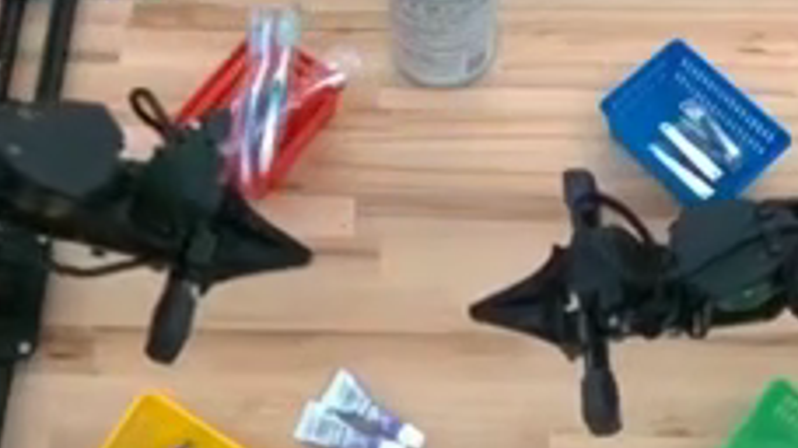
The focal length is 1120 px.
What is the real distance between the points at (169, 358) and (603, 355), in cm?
28.9
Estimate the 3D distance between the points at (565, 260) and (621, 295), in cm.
8.5
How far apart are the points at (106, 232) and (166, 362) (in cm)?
9.4
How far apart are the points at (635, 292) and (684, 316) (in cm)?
5.2
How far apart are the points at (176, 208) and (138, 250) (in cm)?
6.6
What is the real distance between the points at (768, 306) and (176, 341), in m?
0.387
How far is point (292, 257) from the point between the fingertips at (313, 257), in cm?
2.0
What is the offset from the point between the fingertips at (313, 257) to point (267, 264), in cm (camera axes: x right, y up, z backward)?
-3.0, -0.3, 1.7
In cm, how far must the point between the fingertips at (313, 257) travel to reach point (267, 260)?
3.7
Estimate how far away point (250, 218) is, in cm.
77.8
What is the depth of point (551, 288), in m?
0.784
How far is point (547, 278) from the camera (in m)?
0.774
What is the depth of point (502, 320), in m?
0.782
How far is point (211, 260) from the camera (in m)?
0.745
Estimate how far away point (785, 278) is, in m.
0.713
